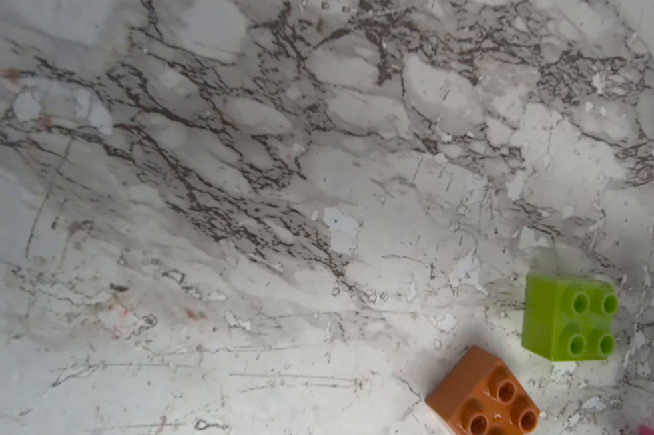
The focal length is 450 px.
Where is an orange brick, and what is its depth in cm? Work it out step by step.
Position in the image: (479, 399)
Edge pixels: (455, 434), (517, 381)
Size in pixels = √((517 - 455)² + (434 - 381)²) = 82 px
True size ≈ 3.1 cm
Depth = focal length · true size / size in pixels = 450 · 3.1 / 82 = 17.0 cm
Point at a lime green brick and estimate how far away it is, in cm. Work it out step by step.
Position in the image: (572, 307)
Edge pixels: (524, 315), (612, 323)
Size in pixels = √((612 - 524)² + (323 - 315)²) = 88 px
True size ≈ 3.7 cm
Depth = focal length · true size / size in pixels = 450 · 3.7 / 88 = 18.9 cm
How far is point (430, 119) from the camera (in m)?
0.184
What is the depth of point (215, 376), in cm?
15.9
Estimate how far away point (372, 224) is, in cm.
17.7
